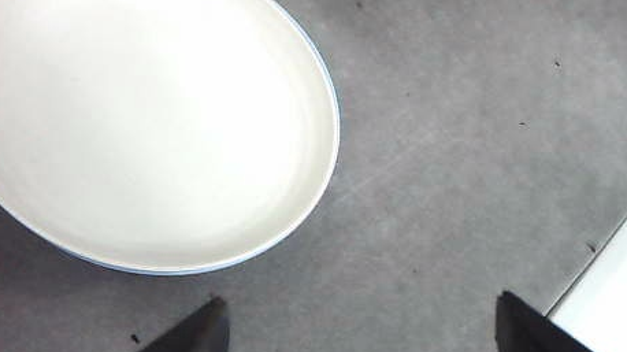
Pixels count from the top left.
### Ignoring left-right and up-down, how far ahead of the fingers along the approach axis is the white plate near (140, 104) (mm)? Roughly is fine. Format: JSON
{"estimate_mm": 242}

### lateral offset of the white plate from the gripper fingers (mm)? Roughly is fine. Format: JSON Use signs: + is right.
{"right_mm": -130}

